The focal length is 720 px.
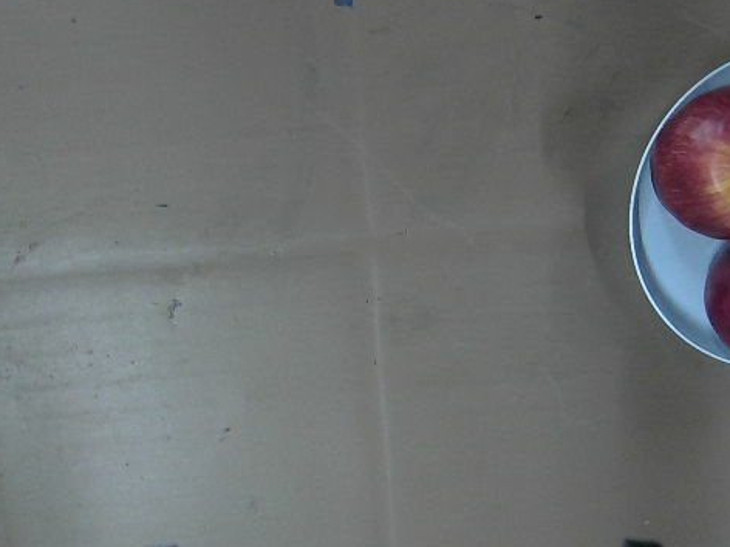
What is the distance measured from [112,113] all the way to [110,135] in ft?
0.040

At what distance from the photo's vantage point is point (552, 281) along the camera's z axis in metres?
0.433

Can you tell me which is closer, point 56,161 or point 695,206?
point 695,206

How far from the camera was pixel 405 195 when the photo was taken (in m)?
0.424

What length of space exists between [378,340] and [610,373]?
144mm

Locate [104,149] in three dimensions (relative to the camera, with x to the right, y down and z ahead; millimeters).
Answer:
(-150, -72, 413)

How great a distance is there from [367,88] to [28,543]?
1.150 feet

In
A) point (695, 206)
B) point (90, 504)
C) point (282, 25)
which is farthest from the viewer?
point (90, 504)

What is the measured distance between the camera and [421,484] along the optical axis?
0.448 m

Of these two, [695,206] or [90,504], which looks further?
[90,504]

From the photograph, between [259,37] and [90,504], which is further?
[90,504]

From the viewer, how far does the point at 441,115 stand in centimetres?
41.8

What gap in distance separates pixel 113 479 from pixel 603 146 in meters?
0.358

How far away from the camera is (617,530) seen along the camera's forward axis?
458 mm

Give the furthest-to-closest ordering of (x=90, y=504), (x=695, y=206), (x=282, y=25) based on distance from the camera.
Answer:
(x=90, y=504) → (x=282, y=25) → (x=695, y=206)

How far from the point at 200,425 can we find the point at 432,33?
269mm

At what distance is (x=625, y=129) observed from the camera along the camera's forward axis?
0.422 m

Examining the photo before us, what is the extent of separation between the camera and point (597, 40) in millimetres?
415

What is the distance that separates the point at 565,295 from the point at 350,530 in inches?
7.83

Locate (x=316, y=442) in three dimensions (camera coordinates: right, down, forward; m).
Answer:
(-0.030, 0.105, 0.442)

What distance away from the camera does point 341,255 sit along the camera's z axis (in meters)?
0.427

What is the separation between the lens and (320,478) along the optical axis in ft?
1.459

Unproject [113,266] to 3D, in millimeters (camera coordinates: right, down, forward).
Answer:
(-149, -4, 422)
